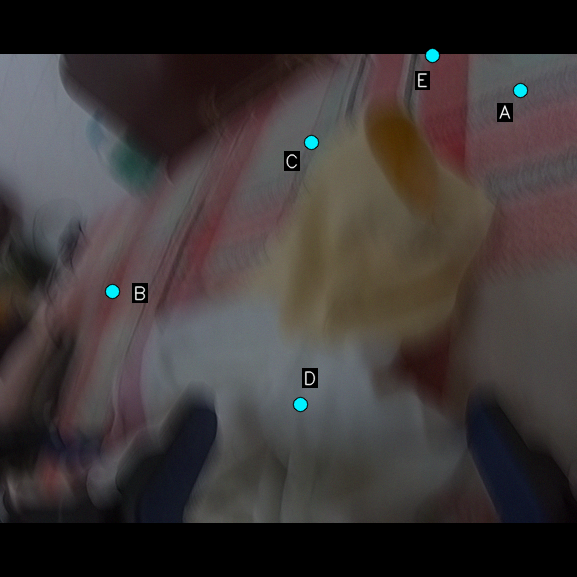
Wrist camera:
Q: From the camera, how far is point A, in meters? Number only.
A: 0.16
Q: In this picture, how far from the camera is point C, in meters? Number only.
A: 0.29
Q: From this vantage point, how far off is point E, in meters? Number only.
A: 0.22
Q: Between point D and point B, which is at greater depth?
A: point B
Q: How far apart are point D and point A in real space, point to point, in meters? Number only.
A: 0.17
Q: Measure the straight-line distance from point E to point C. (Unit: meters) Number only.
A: 0.11
